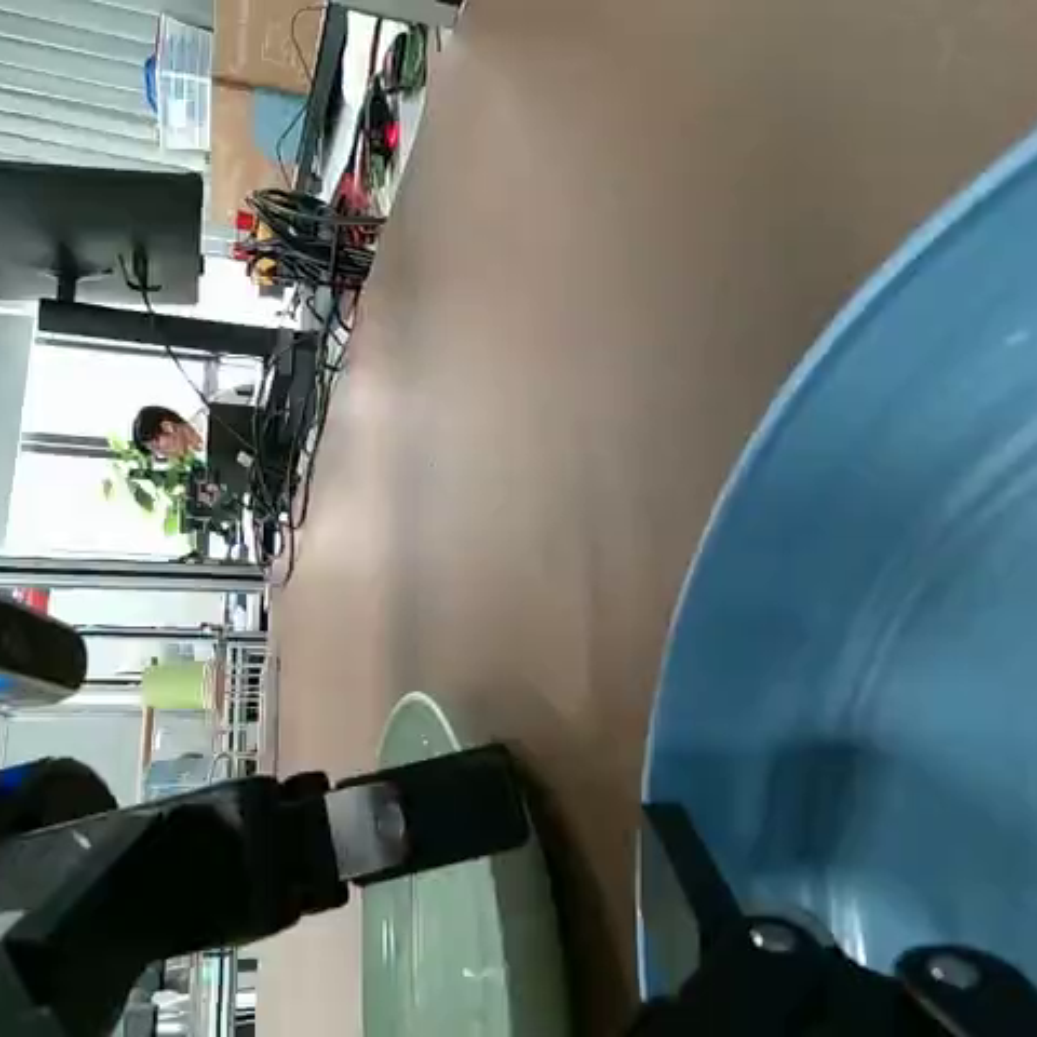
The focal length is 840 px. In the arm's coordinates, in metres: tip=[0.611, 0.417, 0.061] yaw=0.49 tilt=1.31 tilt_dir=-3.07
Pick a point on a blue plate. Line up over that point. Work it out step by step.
Blue plate: at (897, 724)
Where the gripper would land: (713, 807)
Error right in the image ≈ 0.055 m
Error up in the image ≈ 0.014 m
Image right, in the arm's axes = (cos(yaw), sin(yaw)) = (cos(0.49), sin(0.49)) = (0.882, 0.471)
Image up, in the arm's axes = (-sin(yaw), cos(yaw)) = (-0.471, 0.882)
Move = error right × image right + error up × image up = 0.055 × (0.882, 0.471) + 0.014 × (-0.471, 0.882) = (0.042, 0.038) m
New position = tip + move = (0.611, 0.417) + (0.042, 0.038) = (0.653, 0.455) m
Distance to move = √(0.042² + 0.038²) = 0.057 m
Lined up before the move (within 0.02 m)? 0.057 ≥ 0.02, so no
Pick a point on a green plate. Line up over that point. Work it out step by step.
Green plate: at (461, 940)
Where the gripper would land: (713, 807)
Error right in the image ≈ -0.172 m
Error up in the image ≈ -0.055 m
Image right, in the arm's axes = (cos(yaw), sin(yaw)) = (cos(0.49), sin(0.49)) = (0.882, 0.471)
Image up, in the arm's axes = (-sin(yaw), cos(yaw)) = (-0.471, 0.882)
Move = error right × image right + error up × image up = -0.172 × (0.882, 0.471) + (-0.055) × (-0.471, 0.882) = (-0.126, -0.130) m
New position = tip + move = (0.611, 0.417) + (-0.126, -0.130) = (0.485, 0.287) m
Distance to move = √((-0.126)² + (-0.130)²) = 0.181 m
Lined up before the move (within 0.02 m)? 0.181 ≥ 0.02, so no
